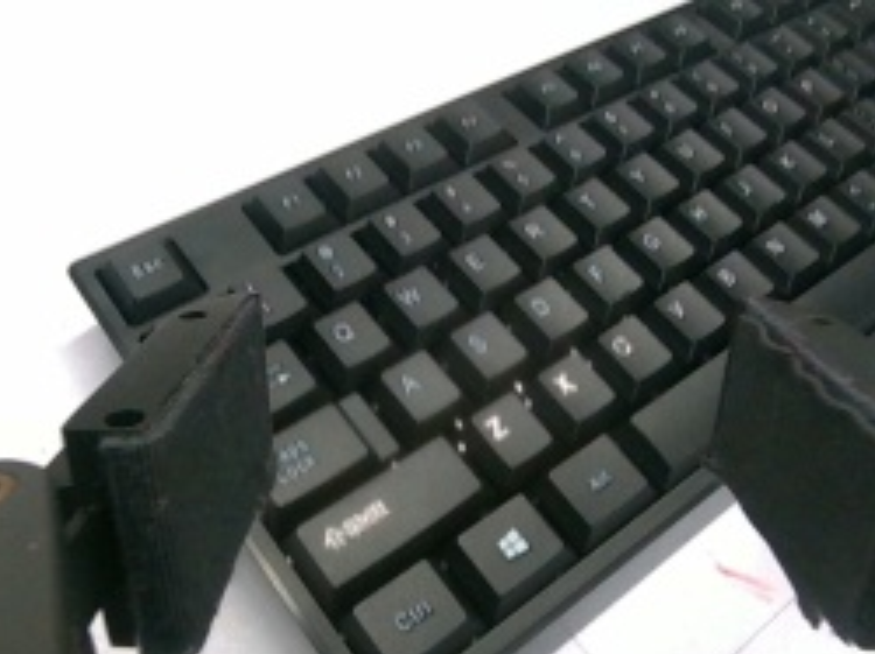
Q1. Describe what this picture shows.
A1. A close view from a robot gripper shows its two dark fingers over a computer keyboard on a pale surface.

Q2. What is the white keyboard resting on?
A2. The keyboard is black, not white, and it rests on a white surface.

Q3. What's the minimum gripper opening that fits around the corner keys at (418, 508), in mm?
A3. 15

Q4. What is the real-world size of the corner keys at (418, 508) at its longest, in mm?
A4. 36

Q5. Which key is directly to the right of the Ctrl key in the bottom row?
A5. The Windows logo key

